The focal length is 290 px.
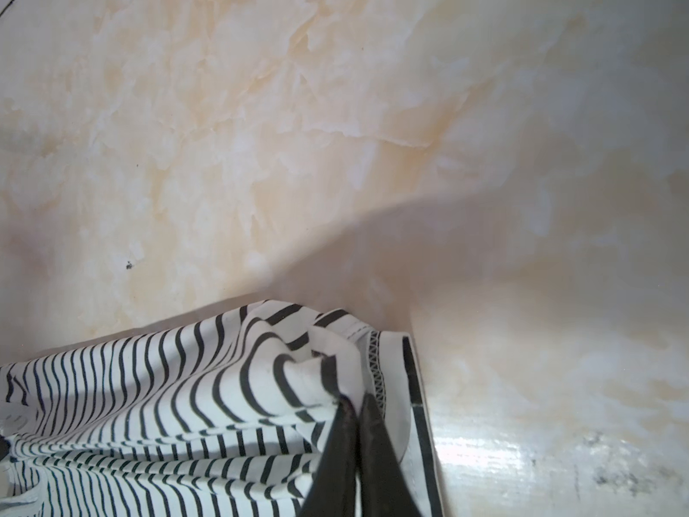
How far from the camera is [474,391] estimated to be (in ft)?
0.43

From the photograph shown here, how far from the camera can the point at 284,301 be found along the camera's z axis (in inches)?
7.05

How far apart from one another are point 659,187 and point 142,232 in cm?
31.0

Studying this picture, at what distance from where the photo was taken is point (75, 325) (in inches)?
11.70

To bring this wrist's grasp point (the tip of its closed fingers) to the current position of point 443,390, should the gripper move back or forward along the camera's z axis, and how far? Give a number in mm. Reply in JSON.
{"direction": "forward", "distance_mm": 42}

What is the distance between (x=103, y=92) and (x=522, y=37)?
31.9 cm

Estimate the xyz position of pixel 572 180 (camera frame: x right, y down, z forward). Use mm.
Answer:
(91, -29, 110)

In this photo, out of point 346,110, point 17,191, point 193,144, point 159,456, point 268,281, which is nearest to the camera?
point 346,110

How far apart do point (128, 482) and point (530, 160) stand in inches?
14.48

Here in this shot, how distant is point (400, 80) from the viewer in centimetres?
13.8

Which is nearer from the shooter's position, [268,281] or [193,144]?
[268,281]

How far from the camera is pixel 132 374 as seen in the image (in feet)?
0.84

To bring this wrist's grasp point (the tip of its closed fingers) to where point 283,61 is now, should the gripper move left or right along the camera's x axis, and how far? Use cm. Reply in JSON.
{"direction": "left", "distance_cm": 3.9}

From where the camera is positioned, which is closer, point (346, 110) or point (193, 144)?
point (346, 110)

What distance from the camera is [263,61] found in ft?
0.58

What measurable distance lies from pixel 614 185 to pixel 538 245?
0.107 ft

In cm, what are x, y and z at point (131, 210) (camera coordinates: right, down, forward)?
(-17.4, -3.7, 24.5)

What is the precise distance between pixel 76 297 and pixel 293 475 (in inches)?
10.56

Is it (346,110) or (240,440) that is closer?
(346,110)

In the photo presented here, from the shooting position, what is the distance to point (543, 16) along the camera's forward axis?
0.11 meters

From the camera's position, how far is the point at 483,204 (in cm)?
12.5

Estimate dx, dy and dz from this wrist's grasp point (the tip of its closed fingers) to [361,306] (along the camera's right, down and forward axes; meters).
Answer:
(0.006, -0.023, 0.059)

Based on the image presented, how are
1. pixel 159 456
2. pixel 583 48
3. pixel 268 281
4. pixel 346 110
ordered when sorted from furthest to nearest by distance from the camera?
pixel 159 456
pixel 268 281
pixel 346 110
pixel 583 48

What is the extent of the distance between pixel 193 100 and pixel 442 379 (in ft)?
0.76

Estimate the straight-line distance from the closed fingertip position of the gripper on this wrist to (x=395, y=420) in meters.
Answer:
0.07

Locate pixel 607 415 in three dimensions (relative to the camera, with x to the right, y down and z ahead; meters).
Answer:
(0.103, 0.057, 0.110)

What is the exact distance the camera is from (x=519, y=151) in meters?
0.12
